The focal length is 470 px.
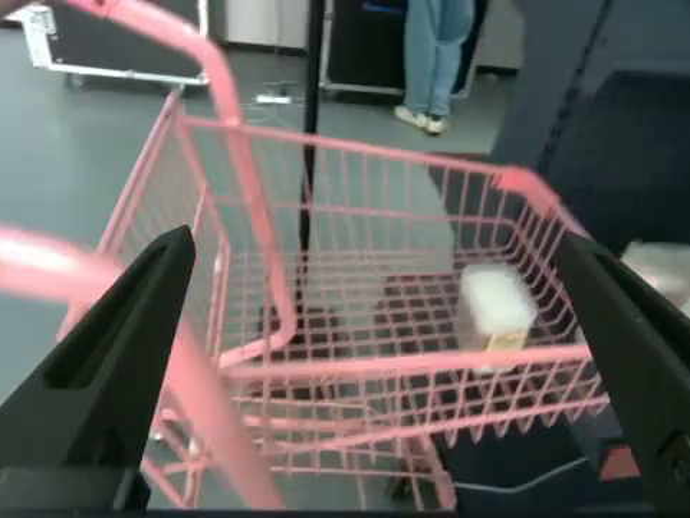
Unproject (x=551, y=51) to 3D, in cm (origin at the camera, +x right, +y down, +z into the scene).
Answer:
(26.4, -26.5, 60.8)

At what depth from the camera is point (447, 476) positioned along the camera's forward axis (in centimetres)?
86.7

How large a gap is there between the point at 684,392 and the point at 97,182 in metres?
1.942

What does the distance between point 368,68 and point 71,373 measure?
7.952 ft

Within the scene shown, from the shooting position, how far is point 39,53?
2078 mm

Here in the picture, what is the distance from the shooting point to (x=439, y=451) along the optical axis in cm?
94.4

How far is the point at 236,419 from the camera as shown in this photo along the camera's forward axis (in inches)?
11.51

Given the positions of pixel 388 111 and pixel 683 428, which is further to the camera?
pixel 388 111

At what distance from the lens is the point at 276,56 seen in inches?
117.45

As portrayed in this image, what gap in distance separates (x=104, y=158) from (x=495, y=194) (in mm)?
1672

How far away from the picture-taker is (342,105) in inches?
94.57

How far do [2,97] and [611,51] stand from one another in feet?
7.943

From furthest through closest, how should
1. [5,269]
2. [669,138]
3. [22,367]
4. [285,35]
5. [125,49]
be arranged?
[285,35], [125,49], [22,367], [669,138], [5,269]

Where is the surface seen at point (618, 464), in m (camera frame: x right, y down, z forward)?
(0.313, 0.234, 0.535)

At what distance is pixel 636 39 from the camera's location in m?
0.490

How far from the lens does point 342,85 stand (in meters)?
2.353

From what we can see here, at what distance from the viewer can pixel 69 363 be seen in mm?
86

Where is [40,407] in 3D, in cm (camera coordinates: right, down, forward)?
(-4.8, 2.4, 7.4)

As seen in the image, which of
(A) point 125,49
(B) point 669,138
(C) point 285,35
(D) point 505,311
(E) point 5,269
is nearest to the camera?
(E) point 5,269

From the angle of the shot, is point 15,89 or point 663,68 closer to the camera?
point 663,68

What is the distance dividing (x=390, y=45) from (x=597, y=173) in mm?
1819

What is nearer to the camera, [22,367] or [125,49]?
[22,367]

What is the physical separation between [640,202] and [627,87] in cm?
20.4
